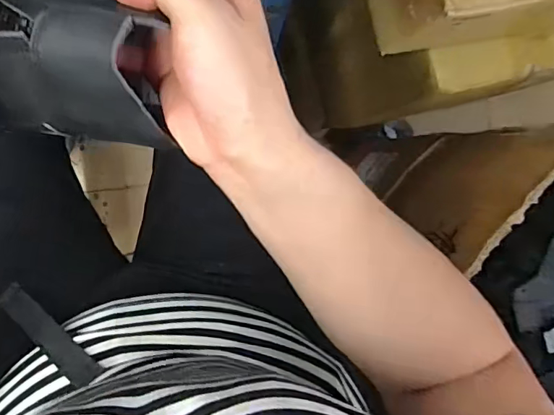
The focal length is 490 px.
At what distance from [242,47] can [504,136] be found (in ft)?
1.714

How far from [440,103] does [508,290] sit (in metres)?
0.351

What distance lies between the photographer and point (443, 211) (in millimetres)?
631

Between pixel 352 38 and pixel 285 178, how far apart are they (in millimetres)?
575

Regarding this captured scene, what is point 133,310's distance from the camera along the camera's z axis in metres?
0.392

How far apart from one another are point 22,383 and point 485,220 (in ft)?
1.534

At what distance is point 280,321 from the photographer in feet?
1.307

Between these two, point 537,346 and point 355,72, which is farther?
point 537,346

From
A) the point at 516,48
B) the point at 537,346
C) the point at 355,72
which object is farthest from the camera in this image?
the point at 537,346

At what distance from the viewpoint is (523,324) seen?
2.848 feet

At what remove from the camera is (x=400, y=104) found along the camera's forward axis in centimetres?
72.0

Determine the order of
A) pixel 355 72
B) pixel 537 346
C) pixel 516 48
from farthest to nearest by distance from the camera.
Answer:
pixel 537 346, pixel 355 72, pixel 516 48

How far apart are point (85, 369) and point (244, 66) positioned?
276 millimetres

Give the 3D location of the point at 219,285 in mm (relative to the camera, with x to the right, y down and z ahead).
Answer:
(-59, 72, 464)

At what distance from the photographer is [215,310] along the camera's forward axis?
1.321 ft

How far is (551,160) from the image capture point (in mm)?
539

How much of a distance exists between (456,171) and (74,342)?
499 mm

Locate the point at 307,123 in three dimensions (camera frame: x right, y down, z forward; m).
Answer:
(0.049, -0.169, 0.992)

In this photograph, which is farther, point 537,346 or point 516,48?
point 537,346

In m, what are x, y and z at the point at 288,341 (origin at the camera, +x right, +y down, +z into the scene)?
(0.003, 0.101, 0.393)

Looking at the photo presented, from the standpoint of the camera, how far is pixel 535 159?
0.558 meters

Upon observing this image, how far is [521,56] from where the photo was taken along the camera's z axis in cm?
62.7
